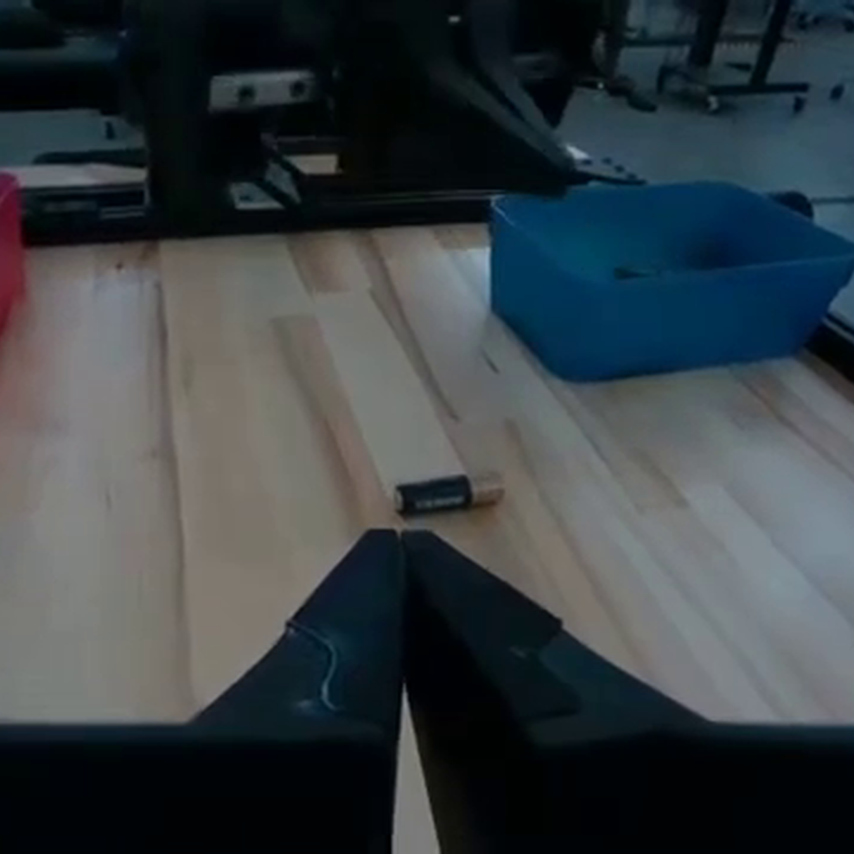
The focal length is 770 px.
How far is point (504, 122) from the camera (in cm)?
25.4
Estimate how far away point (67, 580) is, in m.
0.311
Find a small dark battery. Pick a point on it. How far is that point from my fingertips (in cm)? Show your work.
Where the fingertips would meet: at (397, 563), depth: about 10.9 cm
Small dark battery: at (449, 494), depth: about 34.1 cm
Forward = object depth - fingertip depth = 34.1 - 10.9 = 23.2 cm
Right of the fingertips: about 4.5 cm
Down from the fingertips: about 0.9 cm
Straight-line distance = sqrt(forward^2 + right^2 + down^2) = sqrt(23.2^2 + 4.5^2 + 0.9^2) = 23.6 cm
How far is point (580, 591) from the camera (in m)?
0.311
